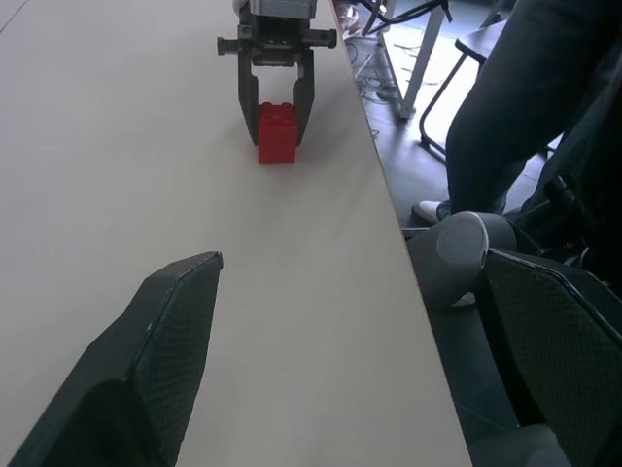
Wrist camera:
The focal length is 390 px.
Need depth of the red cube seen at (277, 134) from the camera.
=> about 0.296 m
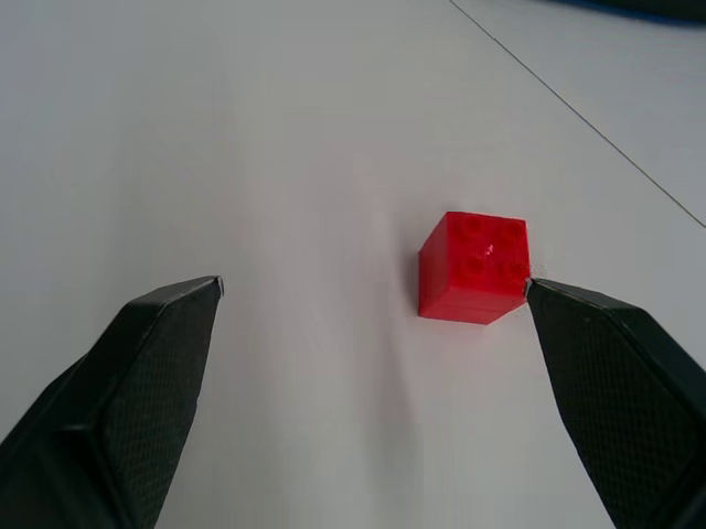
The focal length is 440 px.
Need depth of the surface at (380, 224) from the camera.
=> about 0.193 m
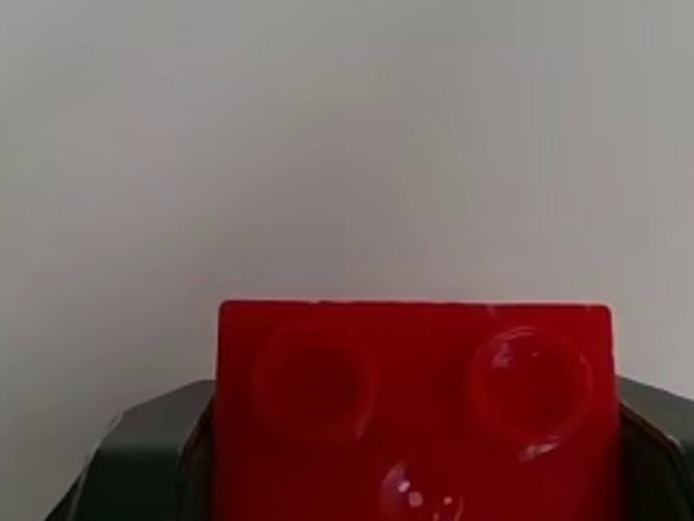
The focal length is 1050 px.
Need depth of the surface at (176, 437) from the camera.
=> about 0.077 m
